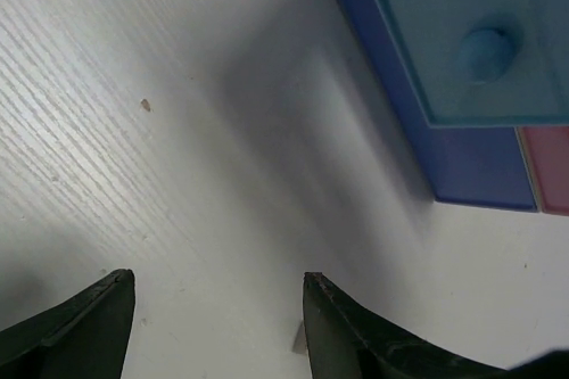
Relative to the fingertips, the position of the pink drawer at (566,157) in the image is higher.
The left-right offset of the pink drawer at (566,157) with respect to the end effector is 21.0 cm to the right.
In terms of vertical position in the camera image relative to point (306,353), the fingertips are further up.
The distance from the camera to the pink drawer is 27.2 cm.
